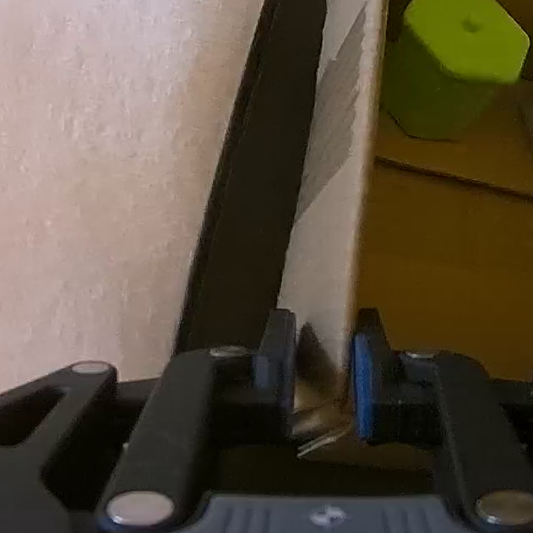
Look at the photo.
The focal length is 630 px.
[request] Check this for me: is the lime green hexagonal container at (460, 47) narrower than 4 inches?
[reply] Yes
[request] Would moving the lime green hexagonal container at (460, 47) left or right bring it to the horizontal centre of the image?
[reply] Left
